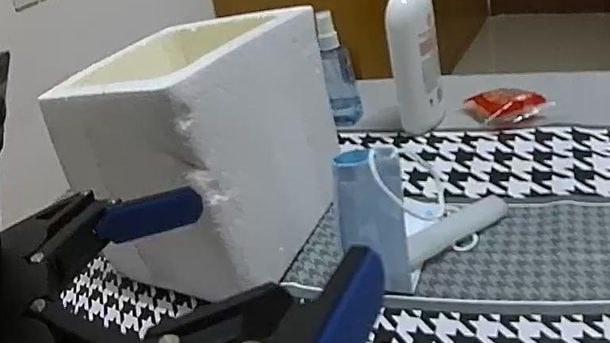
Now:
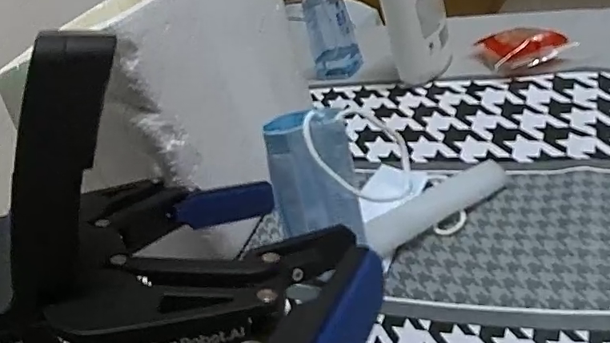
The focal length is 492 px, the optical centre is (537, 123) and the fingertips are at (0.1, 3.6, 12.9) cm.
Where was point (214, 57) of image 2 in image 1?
[266, 110]
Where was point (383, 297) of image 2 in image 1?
[414, 298]
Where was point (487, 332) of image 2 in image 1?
[505, 319]
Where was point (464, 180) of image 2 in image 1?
[474, 210]
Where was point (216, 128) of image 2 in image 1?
[259, 184]
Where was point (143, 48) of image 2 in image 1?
[196, 110]
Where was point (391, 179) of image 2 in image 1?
[416, 207]
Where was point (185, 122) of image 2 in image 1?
[230, 178]
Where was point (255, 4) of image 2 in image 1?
[299, 68]
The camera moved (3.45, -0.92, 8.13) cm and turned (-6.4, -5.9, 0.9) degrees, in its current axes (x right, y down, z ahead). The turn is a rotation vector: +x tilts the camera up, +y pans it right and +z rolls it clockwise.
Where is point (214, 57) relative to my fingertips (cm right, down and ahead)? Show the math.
Match in image 1: (266, 110)
Lens distortion: too large to triangulate
Depth by eye ≈ 23.4 cm
Right of the camera ≈ -18.3 cm
Down from the camera ≈ -3.8 cm
From the fingertips = (right, down, depth) − fingertips = (-18.3, -3.8, 23.4) − (0.1, 3.6, 12.9) = (-18.4, -7.4, 10.5) cm
Between the fingers? no
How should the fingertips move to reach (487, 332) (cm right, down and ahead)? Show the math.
Match in image 1: (505, 319)
Lens distortion: large, but it mostly cancels out here
Without the rotation = (505, 319) rotated by (6.4, 5.9, -0.9) degrees = (559, 258)
Parallax in y = 258 − 332 = -74 px
Pixels from centre = 258 − 123 = 135 px
Depth = (focal length × move down − pixels from centre × move ahead) ÷ parallax = (492 × (-0.92) − 135 × 8.13) ÷ (-74) = (-452.64 − 1097.55) ÷ (-74) = -1550.19 ÷ (-74) = 20.9 cm
Right of the camera ≈ -2.3 cm
Down from the camera ≈ 9.5 cm
From the fingertips = (right, down, depth) − fingertips = (-2.3, 9.5, 20.9) − (0.1, 3.6, 12.9) = (-2.4, 5.9, 8.0) cm
Between the fingers? no
